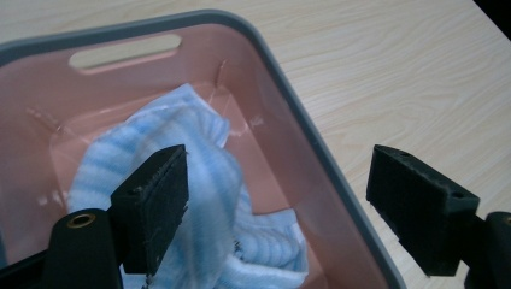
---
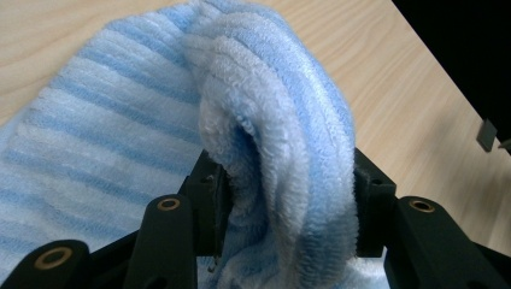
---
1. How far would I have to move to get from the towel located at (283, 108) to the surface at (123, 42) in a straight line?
roughly 4.7 inches
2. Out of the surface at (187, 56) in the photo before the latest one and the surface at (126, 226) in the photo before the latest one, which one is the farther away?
the surface at (187, 56) in the photo before the latest one
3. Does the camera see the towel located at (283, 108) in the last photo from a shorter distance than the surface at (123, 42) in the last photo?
yes
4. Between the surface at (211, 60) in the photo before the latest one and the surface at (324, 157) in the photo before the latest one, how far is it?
roughly 5.7 inches
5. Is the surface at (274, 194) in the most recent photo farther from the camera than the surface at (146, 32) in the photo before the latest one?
no
